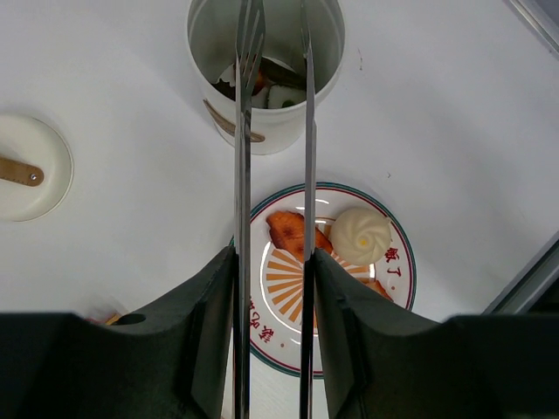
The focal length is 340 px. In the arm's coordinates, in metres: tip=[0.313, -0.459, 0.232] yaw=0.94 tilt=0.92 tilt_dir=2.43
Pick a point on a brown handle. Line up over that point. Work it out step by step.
Brown handle: at (18, 172)
Spot straight below the gripper: (258, 240)
Offset right in the picture ~ -0.222 m
Offset up in the picture ~ 0.062 m
Picture right, in the arm's axes = (cos(yaw), sin(yaw)) = (cos(0.94), sin(0.94)) = (0.590, 0.808)
Picture up, in the arm's axes = (-sin(yaw), cos(yaw)) = (-0.808, 0.590)
Move = offset right * picture right + offset up * picture up = -0.222 * (0.590, 0.808) + 0.062 * (-0.808, 0.590) = (-0.181, -0.143) m
Target = tip + move = (0.313, -0.459) + (-0.181, -0.143) = (0.132, -0.602) m
Distance to move = sqrt((-0.181)**2 + (-0.143)**2) = 0.231 m
Lined up before the move (within 0.02 m)? 0.231 >= 0.02, so no
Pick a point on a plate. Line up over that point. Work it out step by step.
Plate: at (276, 272)
Spot straight below the gripper: (258, 240)
Offset right in the picture ~ 0.020 m
Offset up in the picture ~ -0.034 m
Picture right, in the arm's axes = (cos(yaw), sin(yaw)) = (cos(0.94), sin(0.94)) = (0.590, 0.808)
Picture up, in the arm's axes = (-sin(yaw), cos(yaw)) = (-0.808, 0.590)
Move = offset right * picture right + offset up * picture up = 0.020 * (0.590, 0.808) + (-0.034) * (-0.808, 0.590) = (0.039, -0.004) m
Target = tip + move = (0.313, -0.459) + (0.039, -0.004) = (0.352, -0.463) m
Distance to move = sqrt(0.039**2 + (-0.004)**2) = 0.039 m
Lined up before the move (within 0.02 m)? 0.039 >= 0.02, so no
